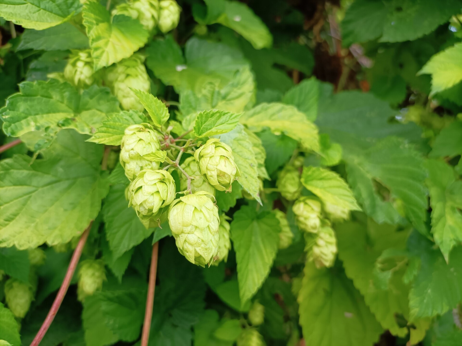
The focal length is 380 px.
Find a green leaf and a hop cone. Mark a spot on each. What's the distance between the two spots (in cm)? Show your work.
Green leaf: pixel (254, 248), depth ≈ 25.2 cm
Hop cone: pixel (196, 227), depth ≈ 16.6 cm
Offset in the image plane ≈ 4.1 cm
Depth offset = 25.2 - 16.6 = 8.6 cm
Total distance = √(offset in the image plane² + depth offset²) = √(4.1² + 8.6²) = 9.5 cm
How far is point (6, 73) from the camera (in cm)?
31.2
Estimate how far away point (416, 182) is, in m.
0.28
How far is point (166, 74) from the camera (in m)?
0.28
